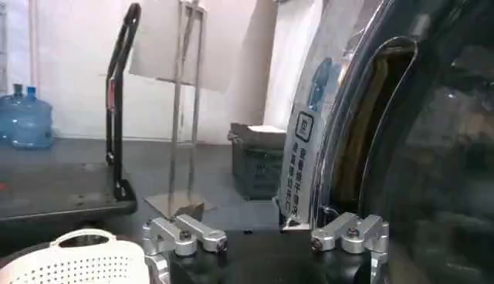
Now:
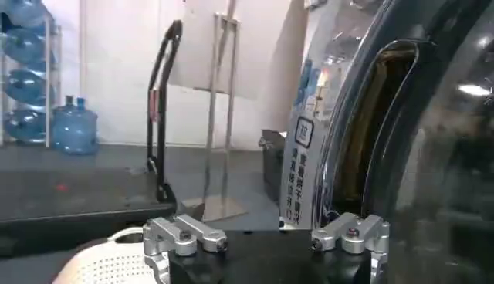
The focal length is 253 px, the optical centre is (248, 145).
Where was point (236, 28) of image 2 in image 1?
[202, 16]
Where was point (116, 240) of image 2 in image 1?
[59, 244]
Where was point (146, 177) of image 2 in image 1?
[104, 173]
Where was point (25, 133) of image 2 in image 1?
out of view
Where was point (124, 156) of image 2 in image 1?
[84, 150]
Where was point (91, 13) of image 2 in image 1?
out of view
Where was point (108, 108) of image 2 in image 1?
[65, 99]
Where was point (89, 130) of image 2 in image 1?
[42, 122]
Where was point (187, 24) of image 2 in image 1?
[145, 8]
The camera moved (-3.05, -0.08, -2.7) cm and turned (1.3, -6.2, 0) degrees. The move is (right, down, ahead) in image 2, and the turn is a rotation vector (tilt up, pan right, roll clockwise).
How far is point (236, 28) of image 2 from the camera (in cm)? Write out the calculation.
In image 1: (202, 16)
Lens distortion: small
With the camera's turn undone = (202, 16) rotated by (-1.3, 6.2, 0) degrees = (230, 25)
Disparity in x = 230 - 236 = -6 px, too small to triangulate
Depth ≈ 131.3 cm
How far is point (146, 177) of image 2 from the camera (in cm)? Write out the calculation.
In image 1: (104, 173)
Lens distortion: small
With the camera's turn undone = (104, 173) rotated by (-1.3, 6.2, 0) degrees = (138, 177)
Disparity in x = 138 - 146 = -8 px, too small to triangulate
Depth ≈ 122.9 cm
